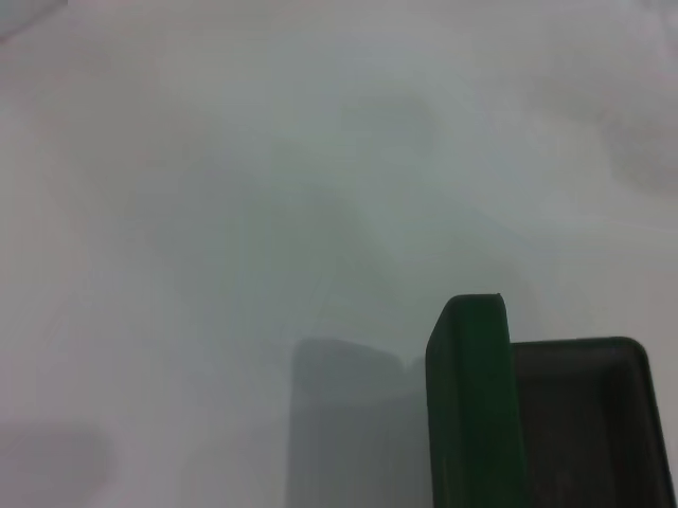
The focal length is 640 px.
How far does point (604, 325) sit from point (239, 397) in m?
0.176

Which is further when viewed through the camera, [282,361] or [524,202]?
[524,202]

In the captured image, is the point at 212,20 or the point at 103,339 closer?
the point at 103,339

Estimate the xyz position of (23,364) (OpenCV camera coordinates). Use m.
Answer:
(-0.127, 0.045, 0.270)

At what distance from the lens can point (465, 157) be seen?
1.112 feet

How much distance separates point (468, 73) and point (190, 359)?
0.215 m

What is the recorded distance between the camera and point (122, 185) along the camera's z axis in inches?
12.08

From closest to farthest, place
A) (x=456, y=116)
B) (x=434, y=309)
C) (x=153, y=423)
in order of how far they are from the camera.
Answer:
(x=153, y=423), (x=434, y=309), (x=456, y=116)

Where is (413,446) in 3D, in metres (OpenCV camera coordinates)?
(0.035, 0.081, 0.276)

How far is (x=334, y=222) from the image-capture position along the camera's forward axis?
0.314 meters

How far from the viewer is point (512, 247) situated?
1.051 feet

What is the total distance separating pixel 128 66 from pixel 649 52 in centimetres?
29.6

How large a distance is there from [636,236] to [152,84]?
26.0 centimetres

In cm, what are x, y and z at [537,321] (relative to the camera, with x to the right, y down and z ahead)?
(9.8, 3.0, 30.7)

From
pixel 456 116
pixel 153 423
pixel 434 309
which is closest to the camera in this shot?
pixel 153 423

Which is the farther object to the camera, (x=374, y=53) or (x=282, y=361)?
(x=374, y=53)

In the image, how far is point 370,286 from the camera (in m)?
0.304

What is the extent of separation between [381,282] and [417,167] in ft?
0.221

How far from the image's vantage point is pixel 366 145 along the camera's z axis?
0.333 m

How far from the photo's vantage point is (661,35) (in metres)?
0.389

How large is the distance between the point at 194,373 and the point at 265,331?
35mm

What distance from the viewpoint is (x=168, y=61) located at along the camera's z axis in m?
0.338

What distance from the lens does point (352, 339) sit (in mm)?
292
